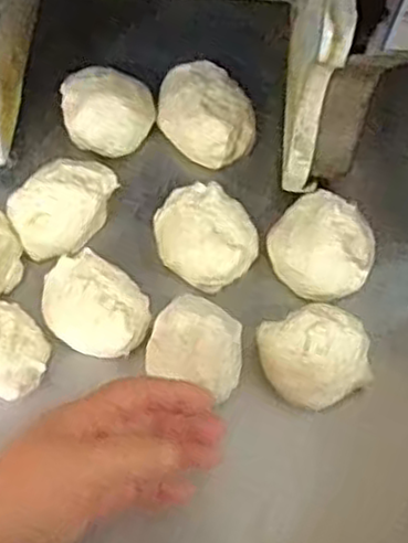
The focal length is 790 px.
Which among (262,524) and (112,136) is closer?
(112,136)

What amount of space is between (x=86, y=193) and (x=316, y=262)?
161 millimetres

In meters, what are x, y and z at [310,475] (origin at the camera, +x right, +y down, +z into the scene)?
(0.156, 0.303, 1.190)

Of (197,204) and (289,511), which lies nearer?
(197,204)

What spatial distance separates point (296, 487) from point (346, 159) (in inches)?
31.41

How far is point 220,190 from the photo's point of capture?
54.7cm

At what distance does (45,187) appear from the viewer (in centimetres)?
53.5

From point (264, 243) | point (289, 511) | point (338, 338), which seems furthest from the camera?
point (289, 511)

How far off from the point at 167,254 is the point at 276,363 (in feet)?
0.347

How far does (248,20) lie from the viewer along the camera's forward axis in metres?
0.651

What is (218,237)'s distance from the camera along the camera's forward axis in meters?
0.526

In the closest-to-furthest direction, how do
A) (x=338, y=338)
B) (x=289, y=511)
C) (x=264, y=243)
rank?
1. (x=338, y=338)
2. (x=264, y=243)
3. (x=289, y=511)

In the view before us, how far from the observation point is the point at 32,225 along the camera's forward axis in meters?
0.538

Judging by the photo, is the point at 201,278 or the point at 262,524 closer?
the point at 201,278

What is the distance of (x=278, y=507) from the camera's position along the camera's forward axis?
1.226 m

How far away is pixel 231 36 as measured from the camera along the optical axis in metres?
0.656

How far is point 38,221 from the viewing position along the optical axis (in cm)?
53.7

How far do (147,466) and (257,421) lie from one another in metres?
0.847

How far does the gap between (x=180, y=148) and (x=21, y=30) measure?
5.68 inches

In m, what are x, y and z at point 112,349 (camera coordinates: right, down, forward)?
(-0.059, 0.050, 0.503)

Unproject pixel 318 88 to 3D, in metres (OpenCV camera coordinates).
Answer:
(0.070, -0.112, 0.492)

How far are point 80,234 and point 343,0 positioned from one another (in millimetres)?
232

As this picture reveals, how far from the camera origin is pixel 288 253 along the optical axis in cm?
54.2
